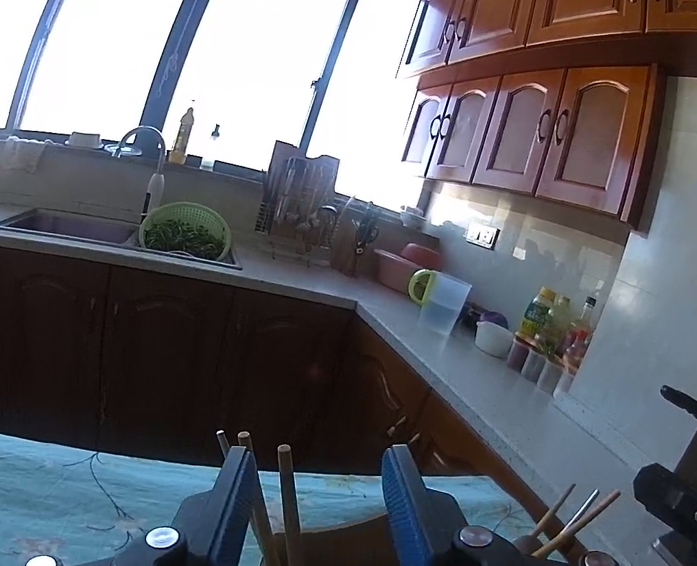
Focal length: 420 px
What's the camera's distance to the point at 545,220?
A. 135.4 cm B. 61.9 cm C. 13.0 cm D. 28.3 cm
A. 135.4 cm
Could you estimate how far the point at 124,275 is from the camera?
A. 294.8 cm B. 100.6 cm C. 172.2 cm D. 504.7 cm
B. 100.6 cm
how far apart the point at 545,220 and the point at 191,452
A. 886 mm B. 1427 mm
B. 1427 mm
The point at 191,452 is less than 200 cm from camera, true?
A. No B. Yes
B. Yes
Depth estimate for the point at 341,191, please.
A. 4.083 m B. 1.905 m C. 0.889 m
B. 1.905 m
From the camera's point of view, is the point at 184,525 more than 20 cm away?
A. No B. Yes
A. No
